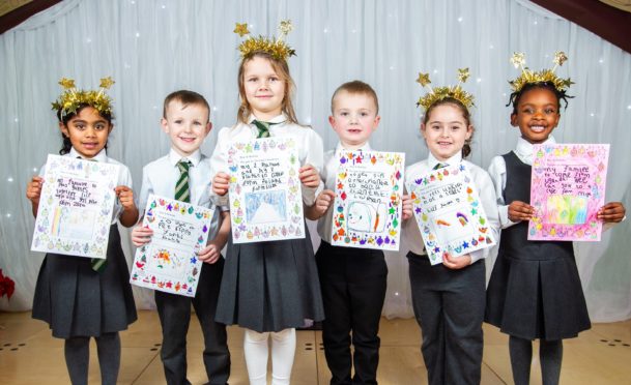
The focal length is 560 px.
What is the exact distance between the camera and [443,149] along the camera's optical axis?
2.17 meters

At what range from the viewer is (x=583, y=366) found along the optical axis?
2.79 m

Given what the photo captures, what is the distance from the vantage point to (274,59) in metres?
2.13

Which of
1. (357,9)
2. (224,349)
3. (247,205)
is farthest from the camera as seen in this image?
(357,9)

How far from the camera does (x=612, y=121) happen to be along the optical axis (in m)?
3.52

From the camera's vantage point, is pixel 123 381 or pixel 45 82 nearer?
pixel 123 381

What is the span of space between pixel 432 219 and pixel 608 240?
2028mm

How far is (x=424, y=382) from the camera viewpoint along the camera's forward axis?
261 centimetres

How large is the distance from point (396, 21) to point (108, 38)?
182 cm

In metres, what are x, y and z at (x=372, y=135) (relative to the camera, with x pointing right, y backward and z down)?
(0.36, -3.53, -0.36)

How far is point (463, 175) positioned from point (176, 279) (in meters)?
1.17

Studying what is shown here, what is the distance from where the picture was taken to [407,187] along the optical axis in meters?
2.21

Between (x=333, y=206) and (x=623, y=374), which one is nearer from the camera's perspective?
(x=333, y=206)

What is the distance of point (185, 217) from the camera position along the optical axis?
218cm

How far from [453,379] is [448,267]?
1.44ft

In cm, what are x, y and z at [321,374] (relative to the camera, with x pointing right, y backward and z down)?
(3, -269, 87)

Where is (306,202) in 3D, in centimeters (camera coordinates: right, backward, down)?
(-4, -220, 4)

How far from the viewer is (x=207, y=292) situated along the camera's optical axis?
236 centimetres

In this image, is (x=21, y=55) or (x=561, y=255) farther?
(x=21, y=55)

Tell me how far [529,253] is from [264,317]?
1054 millimetres

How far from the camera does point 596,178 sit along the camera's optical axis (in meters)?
2.12

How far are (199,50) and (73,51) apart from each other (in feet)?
2.67

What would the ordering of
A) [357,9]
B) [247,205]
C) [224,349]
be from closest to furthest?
[247,205], [224,349], [357,9]
